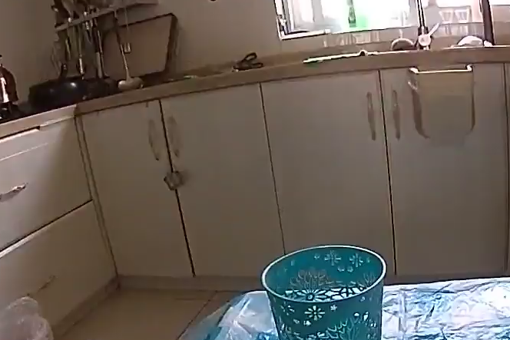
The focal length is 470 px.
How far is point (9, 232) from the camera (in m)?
1.288
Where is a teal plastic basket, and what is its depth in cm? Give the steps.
Location: (342, 315)
Opposite edges: (276, 325), (381, 332)
Span in pixels = √((381 - 276)² + (332 - 325)²) = 105 px
True span ≈ 10.8 cm
Distance = focal length · true span / span in pixels = 470 · 10.8 / 105 = 48.3 cm
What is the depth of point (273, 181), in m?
1.531
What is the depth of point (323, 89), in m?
1.393
